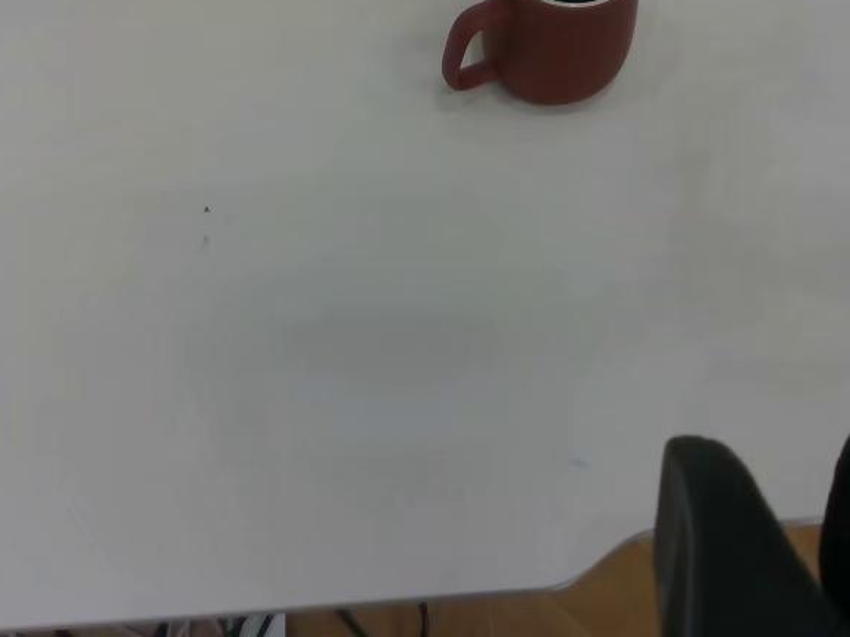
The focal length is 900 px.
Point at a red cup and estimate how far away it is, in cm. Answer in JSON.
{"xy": [561, 30], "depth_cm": 51.0}
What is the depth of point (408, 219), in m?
0.55
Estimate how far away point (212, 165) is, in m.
0.56
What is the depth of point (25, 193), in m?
0.55
